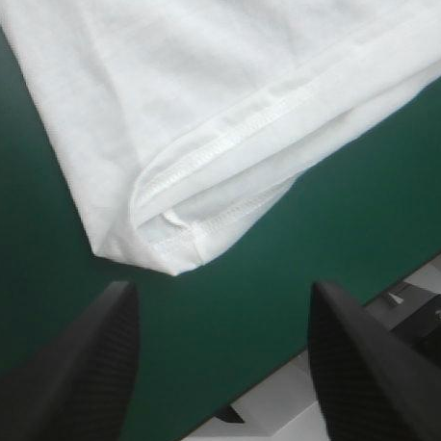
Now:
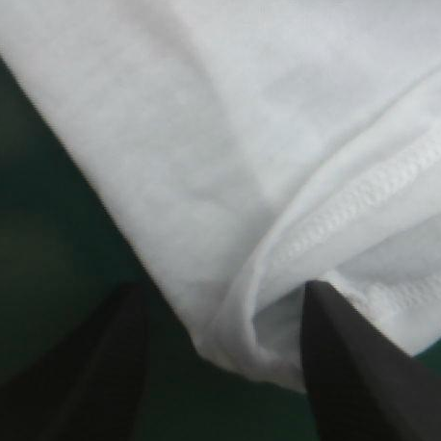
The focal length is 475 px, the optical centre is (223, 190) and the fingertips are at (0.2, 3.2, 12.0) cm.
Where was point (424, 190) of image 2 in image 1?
[217, 165]
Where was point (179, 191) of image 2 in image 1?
[96, 152]
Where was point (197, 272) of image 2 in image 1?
[100, 201]
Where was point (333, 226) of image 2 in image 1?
[173, 180]
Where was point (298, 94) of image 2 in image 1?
[159, 112]
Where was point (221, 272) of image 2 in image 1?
[112, 203]
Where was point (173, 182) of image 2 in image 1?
[93, 147]
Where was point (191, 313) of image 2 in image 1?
[94, 226]
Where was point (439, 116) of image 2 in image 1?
[223, 131]
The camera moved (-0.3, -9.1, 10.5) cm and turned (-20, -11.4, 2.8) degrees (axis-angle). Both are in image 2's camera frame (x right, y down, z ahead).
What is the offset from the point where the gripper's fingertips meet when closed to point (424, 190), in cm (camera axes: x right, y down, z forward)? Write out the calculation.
Same point in image 1: (217, 165)
Lens distortion: small
Without the rotation = (217, 165) rotated by (20, 11.4, -2.8) degrees = (311, -17)
Shift in y = -17 - 190 = -207 px
Pixels from centre = -17 - 190 = -207 px
Depth = (focal length × move down - pixels from centre × move ahead) / shift = (475 × (-9.1) - (-207) × 10.5) / (-207) = (-4322.5 - (-2173.5)) / (-207) = -2149 / (-207) = 10.4 cm
Right of the camera = (x - centre x) × depth / focal length = (424 - 223) × 10.4 / 475 = 4.4 cm
Down from the camera = (y - centre y) × depth / focal length = (190 - 190) × 10.4 / 475 = 0.0 cm
Offset = (right, down, depth) - fingertips = (4.4, 0.0, 10.4) - (0.2, 3.2, 12.0) = (4.2, -3.2, -1.6) cm
Would closing now pinch that exact spot? no
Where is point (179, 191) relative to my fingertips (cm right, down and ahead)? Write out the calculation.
Same point in image 1: (96, 152)
Lens distortion: small
Without the rotation = (96, 152) rotated by (20, 11.4, -2.8) degrees = (181, -19)
Shift in y = -19 - 191 = -210 px
Pixels from centre = -19 - 190 = -209 px
Depth = (focal length × move down - pixels from centre × move ahead) / shift = (475 × (-9.1) - (-209) × 10.5) / (-210) = (-4322.5 - (-2194.5)) / (-210) = -2128 / (-210) = 10.1 cm
Right of the camera = (x - centre x) × depth / focal length = (179 - 223) × 10.1 / 475 = -0.9 cm
Down from the camera = (y - centre y) × depth / focal length = (191 - 190) × 10.1 / 475 = 0.0 cm
Offset = (right, down, depth) - fingertips = (-0.9, 0.0, 10.1) - (0.2, 3.2, 12.0) = (-1.1, -3.2, -1.9) cm
Would closing now pinch that exact spot? no
